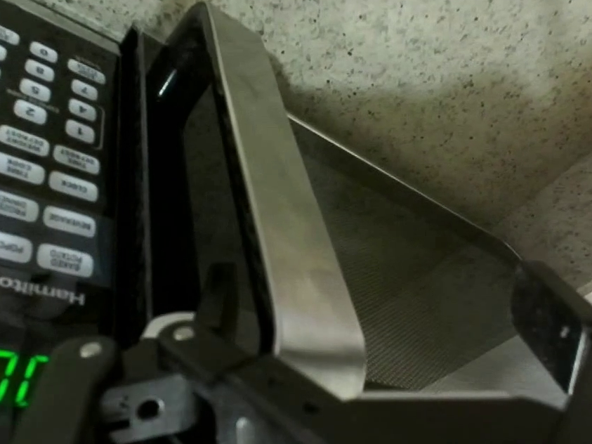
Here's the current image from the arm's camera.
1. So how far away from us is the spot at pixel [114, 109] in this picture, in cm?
21.9cm
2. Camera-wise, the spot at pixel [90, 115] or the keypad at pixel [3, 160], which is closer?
the keypad at pixel [3, 160]
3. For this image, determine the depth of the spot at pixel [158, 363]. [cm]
11.1cm
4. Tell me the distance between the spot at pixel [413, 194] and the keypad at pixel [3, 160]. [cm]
32.6cm
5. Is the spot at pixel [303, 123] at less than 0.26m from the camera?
no
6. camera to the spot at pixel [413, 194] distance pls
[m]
0.428m
